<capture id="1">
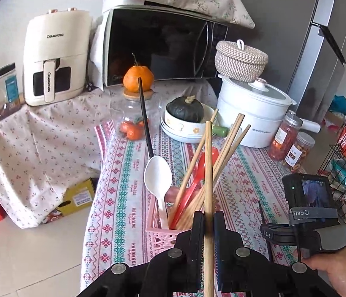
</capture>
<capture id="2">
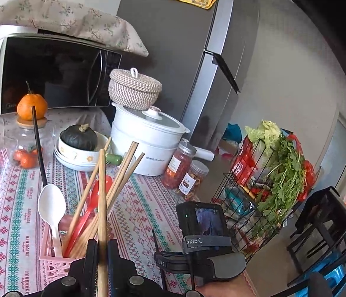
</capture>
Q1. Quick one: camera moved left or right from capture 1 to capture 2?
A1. Right.

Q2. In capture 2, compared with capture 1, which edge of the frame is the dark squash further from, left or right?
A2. Right.

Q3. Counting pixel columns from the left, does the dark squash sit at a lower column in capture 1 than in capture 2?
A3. No.

